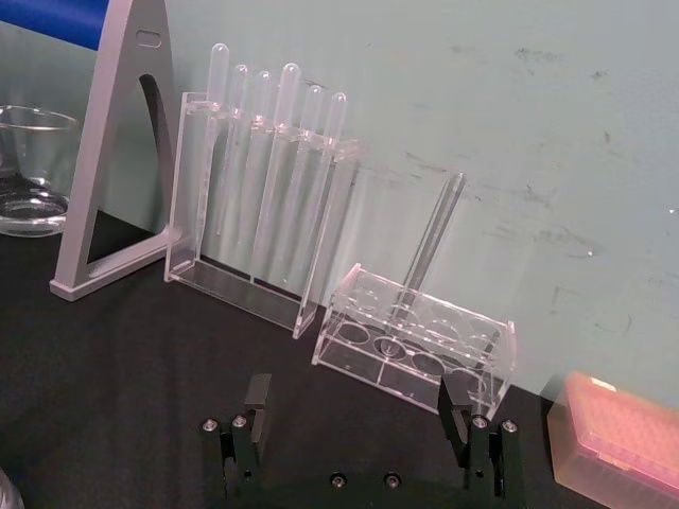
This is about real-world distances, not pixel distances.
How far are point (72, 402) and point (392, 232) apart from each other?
0.291 metres

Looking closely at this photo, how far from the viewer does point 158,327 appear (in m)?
0.362

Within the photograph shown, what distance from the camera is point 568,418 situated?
330 millimetres

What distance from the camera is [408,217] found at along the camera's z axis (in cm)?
39.7

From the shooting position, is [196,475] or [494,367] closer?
[196,475]

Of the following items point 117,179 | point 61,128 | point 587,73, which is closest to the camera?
point 587,73

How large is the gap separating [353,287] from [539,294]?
0.170m

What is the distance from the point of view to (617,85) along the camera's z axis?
307 mm

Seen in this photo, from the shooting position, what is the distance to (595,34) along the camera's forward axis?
0.302 m

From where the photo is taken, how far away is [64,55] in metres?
0.485

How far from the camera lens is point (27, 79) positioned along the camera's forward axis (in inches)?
20.28

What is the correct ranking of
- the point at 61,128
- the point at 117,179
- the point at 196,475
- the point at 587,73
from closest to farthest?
1. the point at 196,475
2. the point at 587,73
3. the point at 61,128
4. the point at 117,179

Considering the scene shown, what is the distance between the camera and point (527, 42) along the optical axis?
318mm

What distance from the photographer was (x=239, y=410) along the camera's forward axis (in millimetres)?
304

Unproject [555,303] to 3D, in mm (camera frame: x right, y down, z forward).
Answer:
(197, 44, 374)

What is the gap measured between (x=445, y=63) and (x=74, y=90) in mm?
434

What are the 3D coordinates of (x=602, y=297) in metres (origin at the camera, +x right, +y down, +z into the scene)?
(0.229, 0.037, 0.358)

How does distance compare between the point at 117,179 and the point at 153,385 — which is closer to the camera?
the point at 153,385

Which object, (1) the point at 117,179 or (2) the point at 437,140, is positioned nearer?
(2) the point at 437,140

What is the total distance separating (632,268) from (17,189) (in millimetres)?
575

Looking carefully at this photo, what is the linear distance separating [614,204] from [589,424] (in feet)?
0.566

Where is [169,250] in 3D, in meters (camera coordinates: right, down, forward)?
(-0.167, -0.004, 0.414)

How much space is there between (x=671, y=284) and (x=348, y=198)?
28.3 cm
